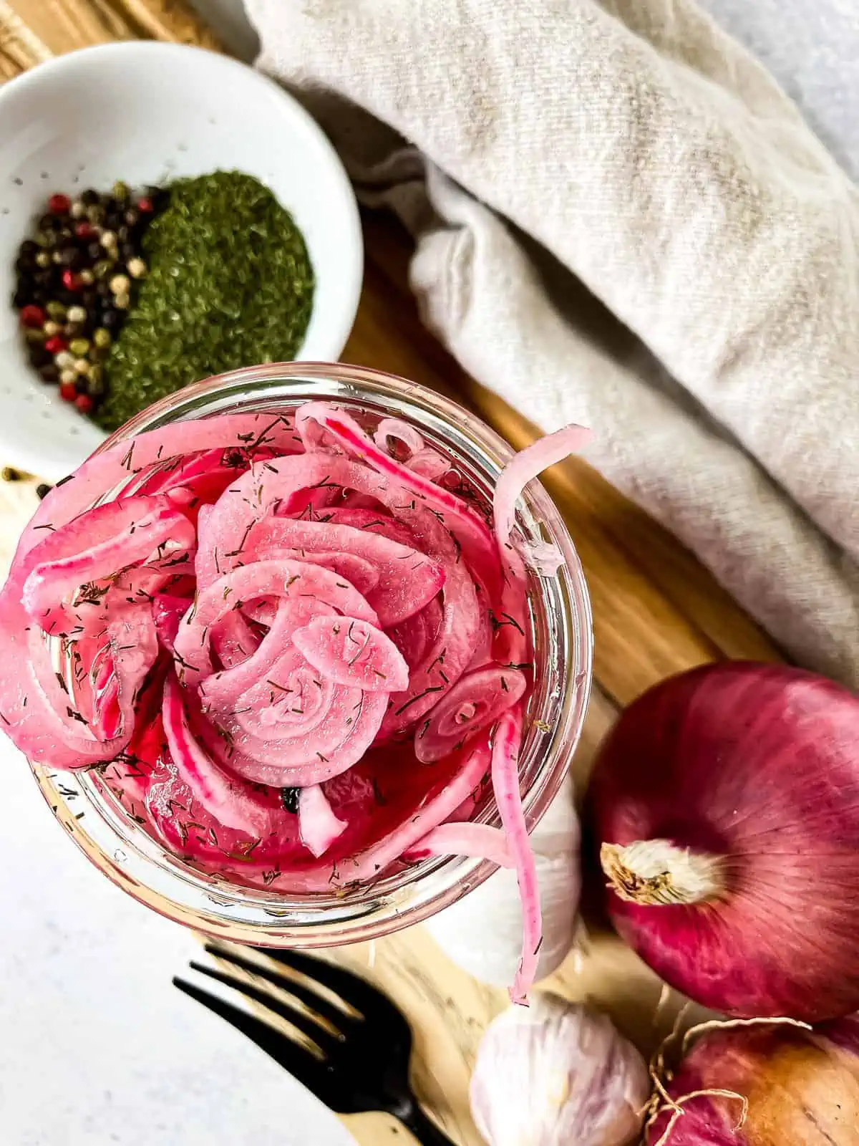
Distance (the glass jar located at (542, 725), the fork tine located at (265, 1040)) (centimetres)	10
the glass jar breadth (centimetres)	9
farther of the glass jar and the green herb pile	green herb pile
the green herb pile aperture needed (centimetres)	4
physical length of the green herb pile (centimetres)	6
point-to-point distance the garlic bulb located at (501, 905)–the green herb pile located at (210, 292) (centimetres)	14
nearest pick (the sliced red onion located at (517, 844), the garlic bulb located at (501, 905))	sliced red onion
